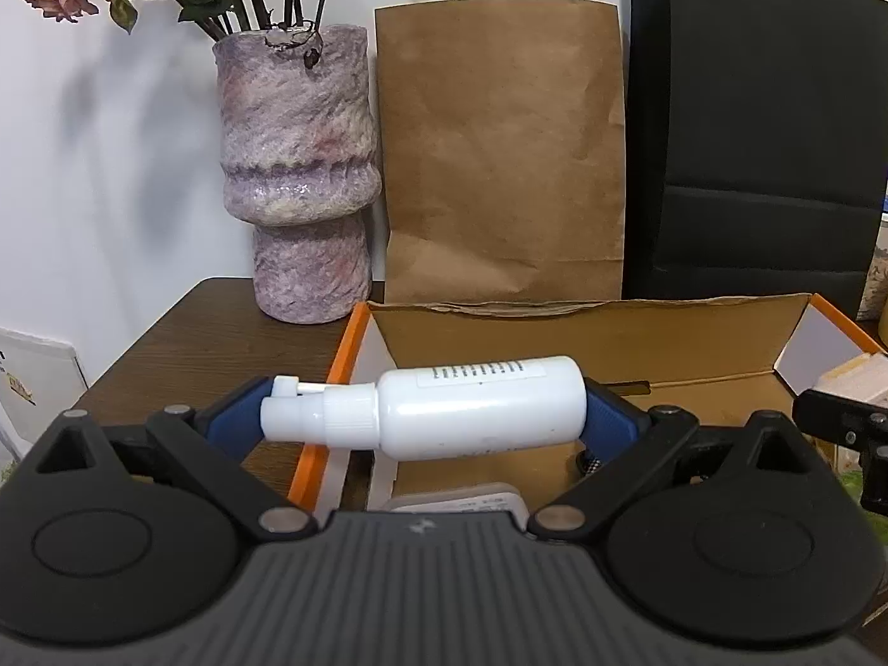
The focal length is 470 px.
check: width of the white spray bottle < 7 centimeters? Yes
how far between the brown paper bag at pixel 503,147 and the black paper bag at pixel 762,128 20.9 centimeters
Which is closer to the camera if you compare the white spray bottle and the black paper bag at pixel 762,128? The white spray bottle
